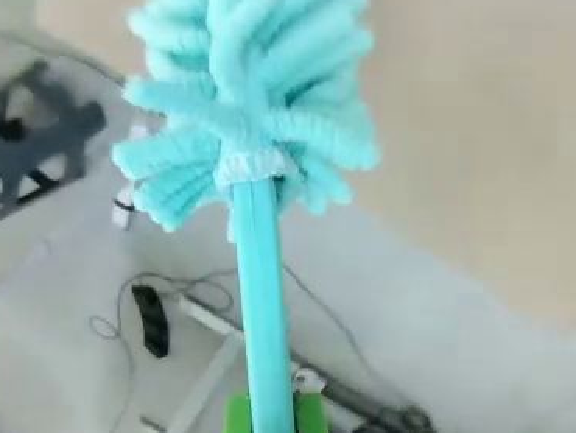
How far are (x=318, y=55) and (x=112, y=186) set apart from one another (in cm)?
178.1

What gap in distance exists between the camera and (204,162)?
12.7 cm

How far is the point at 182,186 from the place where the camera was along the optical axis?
12.9 cm

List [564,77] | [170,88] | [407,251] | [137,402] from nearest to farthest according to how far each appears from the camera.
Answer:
1. [170,88]
2. [564,77]
3. [407,251]
4. [137,402]

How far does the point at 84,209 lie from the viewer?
1.927 m

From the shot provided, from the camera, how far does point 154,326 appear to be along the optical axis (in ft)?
6.793

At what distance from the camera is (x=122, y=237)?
1.939m

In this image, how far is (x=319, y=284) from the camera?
169.8 centimetres

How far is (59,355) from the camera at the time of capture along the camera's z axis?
2574 millimetres

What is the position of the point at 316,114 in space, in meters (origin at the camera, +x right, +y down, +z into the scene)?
(0.007, -0.023, 0.125)

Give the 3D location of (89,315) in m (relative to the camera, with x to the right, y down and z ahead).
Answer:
(-0.841, 0.415, 2.273)

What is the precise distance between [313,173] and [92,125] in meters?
1.645

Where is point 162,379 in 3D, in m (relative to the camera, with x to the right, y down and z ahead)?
(-0.532, 0.694, 2.307)

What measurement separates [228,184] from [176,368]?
7.331 feet

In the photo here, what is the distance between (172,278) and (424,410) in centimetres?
98.5

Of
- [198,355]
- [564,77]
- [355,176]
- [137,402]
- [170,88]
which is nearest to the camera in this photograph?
[170,88]

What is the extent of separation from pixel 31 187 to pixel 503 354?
156.2 cm

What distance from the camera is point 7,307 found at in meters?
2.542

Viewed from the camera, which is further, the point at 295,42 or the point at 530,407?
the point at 530,407

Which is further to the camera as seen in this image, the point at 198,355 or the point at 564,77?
the point at 198,355

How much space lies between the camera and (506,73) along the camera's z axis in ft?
1.252

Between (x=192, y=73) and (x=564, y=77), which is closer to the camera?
(x=192, y=73)

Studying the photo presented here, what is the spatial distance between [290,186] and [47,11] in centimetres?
47.6
